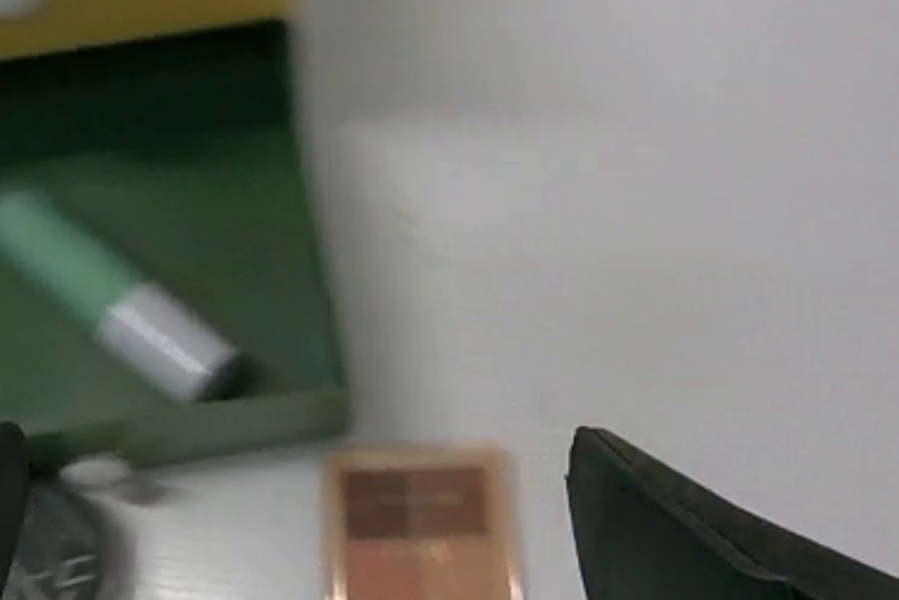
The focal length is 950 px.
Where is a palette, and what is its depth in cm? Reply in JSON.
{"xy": [418, 516], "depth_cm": 34.1}
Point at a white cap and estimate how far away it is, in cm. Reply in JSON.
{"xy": [150, 333], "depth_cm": 34.1}
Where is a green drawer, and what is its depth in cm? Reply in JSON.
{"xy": [160, 140], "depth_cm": 40.6}
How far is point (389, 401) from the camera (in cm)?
36.3
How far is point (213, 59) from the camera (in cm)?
41.8
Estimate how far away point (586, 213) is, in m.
0.388
